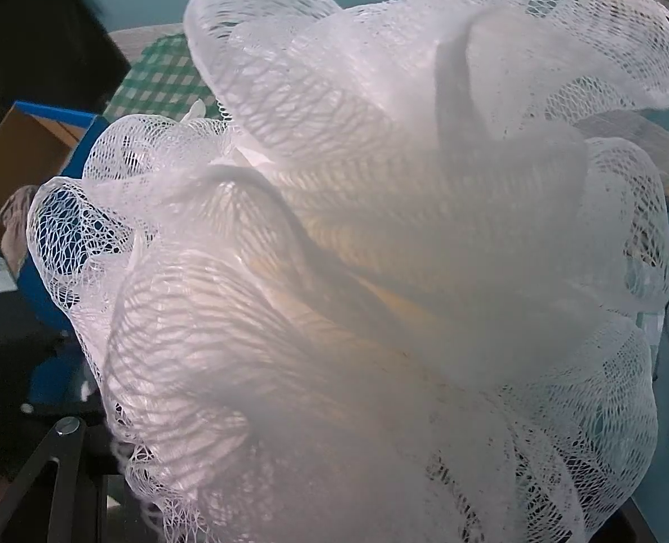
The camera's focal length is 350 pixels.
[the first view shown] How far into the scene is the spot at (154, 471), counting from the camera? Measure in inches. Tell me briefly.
Somewhere near 2.4 in.
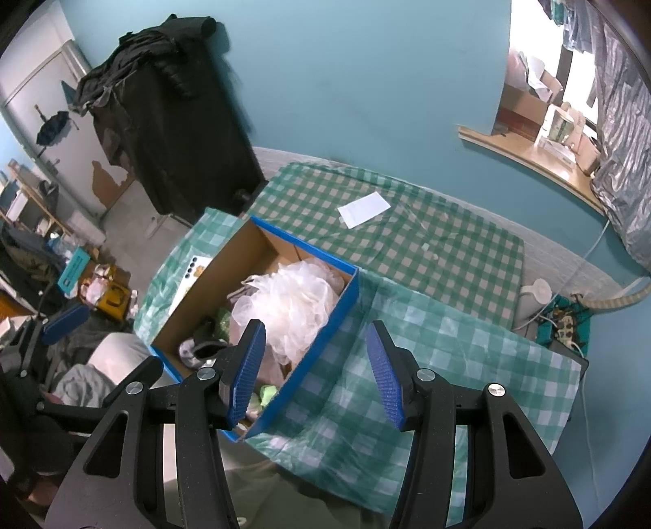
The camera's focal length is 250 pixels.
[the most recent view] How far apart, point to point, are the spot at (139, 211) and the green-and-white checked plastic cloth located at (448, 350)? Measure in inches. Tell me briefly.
Roughly 97.0 in.
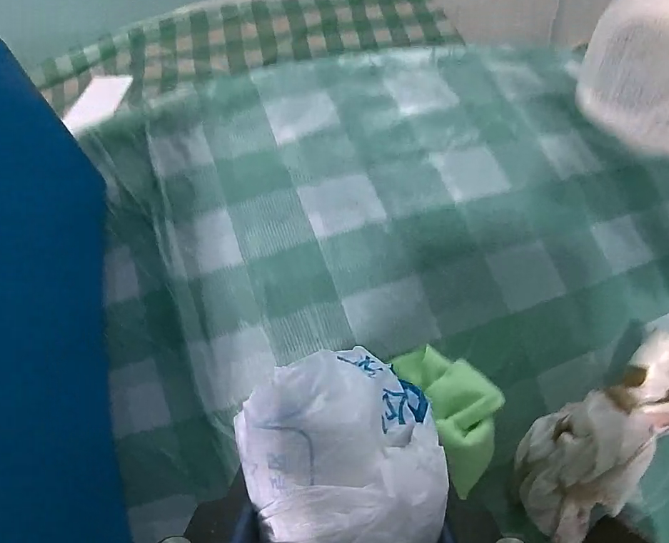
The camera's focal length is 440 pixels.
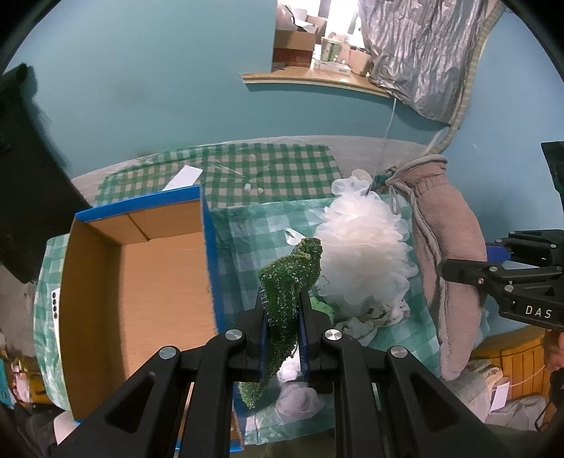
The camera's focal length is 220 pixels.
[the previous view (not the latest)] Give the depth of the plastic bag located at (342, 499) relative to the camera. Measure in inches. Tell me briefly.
Estimated at 3.1 in.
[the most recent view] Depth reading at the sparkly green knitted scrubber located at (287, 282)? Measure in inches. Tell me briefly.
Approximately 3.9 in.
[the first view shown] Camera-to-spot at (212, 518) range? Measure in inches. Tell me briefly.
The depth is 2.2 in.
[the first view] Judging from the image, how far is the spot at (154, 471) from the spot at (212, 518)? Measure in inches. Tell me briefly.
It's about 0.7 in.
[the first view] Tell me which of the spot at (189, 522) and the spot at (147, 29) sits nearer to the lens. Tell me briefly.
The spot at (189, 522) is nearer.
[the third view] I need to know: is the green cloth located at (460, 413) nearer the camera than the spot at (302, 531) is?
No.
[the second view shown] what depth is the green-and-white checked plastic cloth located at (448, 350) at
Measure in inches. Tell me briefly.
The depth is 14.6 in.
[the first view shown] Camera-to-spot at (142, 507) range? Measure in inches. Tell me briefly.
It's about 2.2 in away.
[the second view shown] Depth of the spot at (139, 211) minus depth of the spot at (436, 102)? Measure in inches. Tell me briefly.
by 51.0 in
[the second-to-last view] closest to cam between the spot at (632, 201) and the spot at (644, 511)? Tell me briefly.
Going with the spot at (644, 511).
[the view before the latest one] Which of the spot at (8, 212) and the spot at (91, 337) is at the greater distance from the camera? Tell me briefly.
The farther one is the spot at (91, 337).
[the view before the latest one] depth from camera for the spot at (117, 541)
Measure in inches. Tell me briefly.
Around 5.7 in.
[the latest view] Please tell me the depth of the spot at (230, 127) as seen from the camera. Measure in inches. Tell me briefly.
Approximately 31.8 in.
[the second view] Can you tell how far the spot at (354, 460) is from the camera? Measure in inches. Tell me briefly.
Around 12.2 in.
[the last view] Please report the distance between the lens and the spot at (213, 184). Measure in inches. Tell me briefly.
Somewhere near 31.7 in.
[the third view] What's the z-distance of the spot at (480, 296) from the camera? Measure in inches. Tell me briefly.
Looks like 7.5 in.
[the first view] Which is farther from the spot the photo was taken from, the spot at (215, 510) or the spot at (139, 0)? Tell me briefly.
The spot at (139, 0) lies farther out.
